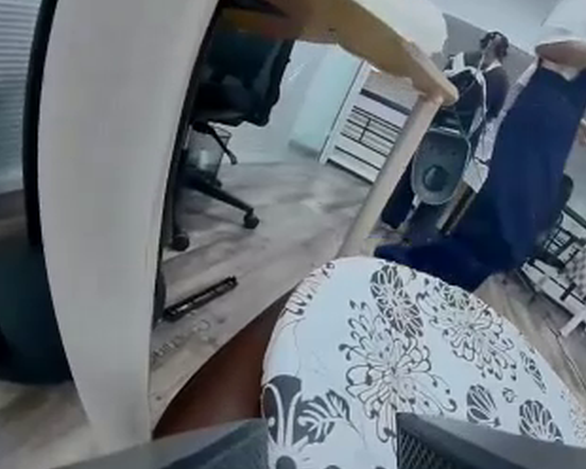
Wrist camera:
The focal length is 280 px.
How far back from the lens is point column 348, row 129? 3225 mm
For point column 261, row 241 and point column 445, row 335, whose distance to the camera is larger? Point column 261, row 241
Depth check: which is nearer the camera, point column 174, row 337 or point column 379, row 87? Point column 174, row 337
Tell me the distance from the camera to point column 484, row 243. 727 mm
Does point column 549, row 174 fall at a range of less than 430 mm from the camera? No
I need the actual distance from point column 379, row 87 to point column 348, row 129, not the on-screen one. 585 mm
